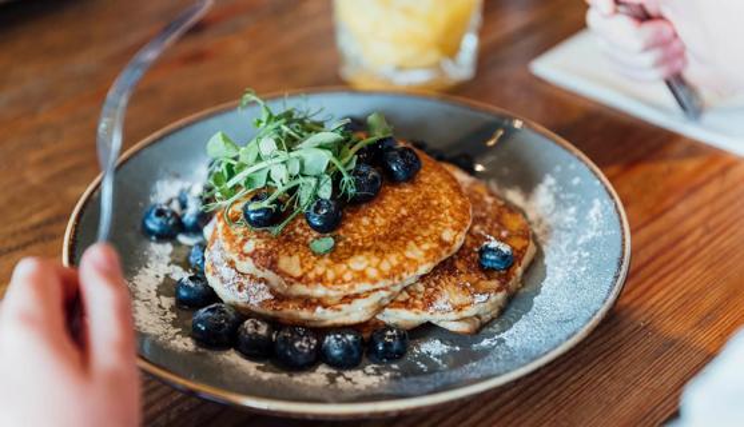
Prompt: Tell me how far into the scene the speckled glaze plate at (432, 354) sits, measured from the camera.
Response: 0.517 m

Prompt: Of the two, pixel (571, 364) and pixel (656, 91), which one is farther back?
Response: Pixel (656, 91)

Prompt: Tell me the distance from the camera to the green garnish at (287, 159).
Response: 0.538 m

